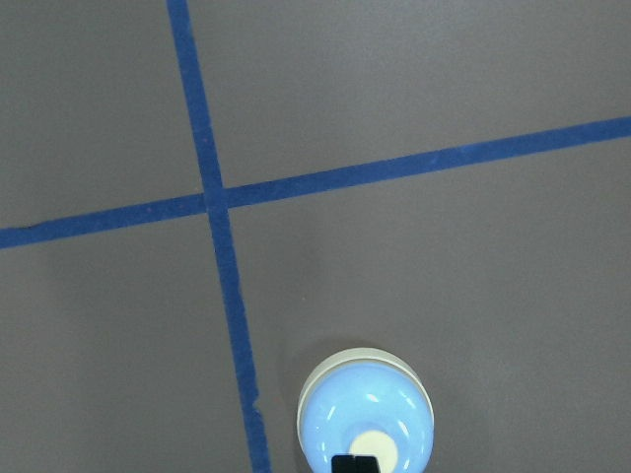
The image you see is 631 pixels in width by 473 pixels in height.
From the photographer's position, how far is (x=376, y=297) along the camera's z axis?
226mm

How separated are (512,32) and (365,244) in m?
0.12

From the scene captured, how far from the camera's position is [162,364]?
0.23 meters

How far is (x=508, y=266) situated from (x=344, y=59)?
0.13m

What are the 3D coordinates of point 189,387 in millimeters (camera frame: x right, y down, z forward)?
(-64, 77, 230)

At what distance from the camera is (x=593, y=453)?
8.98 inches

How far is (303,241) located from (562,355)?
14.1cm

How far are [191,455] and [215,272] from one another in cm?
9.4

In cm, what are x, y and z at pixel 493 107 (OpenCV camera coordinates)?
(8.7, -6.2, 22.2)

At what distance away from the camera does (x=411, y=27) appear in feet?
0.72

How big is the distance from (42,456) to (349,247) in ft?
0.62

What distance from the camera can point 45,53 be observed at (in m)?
0.22

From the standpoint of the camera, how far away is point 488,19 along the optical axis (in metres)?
0.22

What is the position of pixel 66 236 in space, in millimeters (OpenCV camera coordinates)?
(-125, 1, 227)

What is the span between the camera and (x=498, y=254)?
0.22 m

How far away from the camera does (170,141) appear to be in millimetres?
224

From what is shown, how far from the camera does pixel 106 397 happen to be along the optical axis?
0.757 feet

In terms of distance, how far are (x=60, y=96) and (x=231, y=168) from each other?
9.2cm
